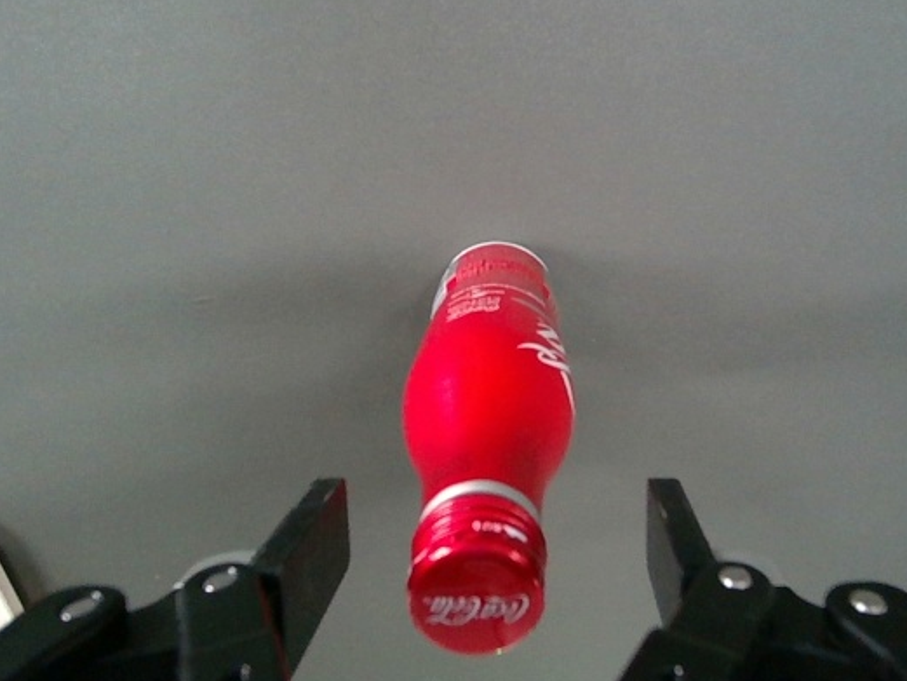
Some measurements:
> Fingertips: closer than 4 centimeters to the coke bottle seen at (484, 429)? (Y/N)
Y
